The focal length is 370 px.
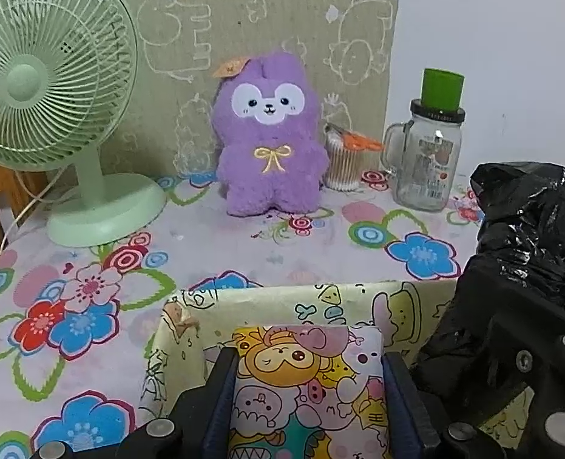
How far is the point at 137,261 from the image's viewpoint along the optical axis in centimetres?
39.0

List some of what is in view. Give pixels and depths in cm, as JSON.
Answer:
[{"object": "fabric basket", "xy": [182, 317], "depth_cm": 19.5}, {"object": "flowered worktop", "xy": [243, 250], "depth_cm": 40.9}, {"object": "cartoon-printed packet", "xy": [310, 421], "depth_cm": 9.3}]

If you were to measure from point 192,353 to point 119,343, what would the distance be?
12.9 cm

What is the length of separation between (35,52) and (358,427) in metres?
0.367

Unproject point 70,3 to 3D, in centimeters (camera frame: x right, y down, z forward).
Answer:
(-19.2, -20.6, 25.1)

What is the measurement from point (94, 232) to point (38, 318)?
0.134 metres

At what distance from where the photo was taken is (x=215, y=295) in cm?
19.8

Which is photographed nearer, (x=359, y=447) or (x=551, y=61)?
(x=359, y=447)

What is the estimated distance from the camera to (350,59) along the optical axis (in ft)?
1.675

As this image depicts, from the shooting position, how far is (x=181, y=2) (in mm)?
444

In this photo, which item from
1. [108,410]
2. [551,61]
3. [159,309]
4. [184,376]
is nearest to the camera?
[184,376]

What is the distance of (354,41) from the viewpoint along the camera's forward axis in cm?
49.6

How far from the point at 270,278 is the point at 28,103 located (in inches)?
11.71

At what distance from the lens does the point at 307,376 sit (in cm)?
10.3

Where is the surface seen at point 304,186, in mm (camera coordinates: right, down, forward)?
(27, -53, 458)

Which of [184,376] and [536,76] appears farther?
[536,76]

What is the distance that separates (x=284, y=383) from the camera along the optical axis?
101mm

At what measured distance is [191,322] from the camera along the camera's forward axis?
196 mm
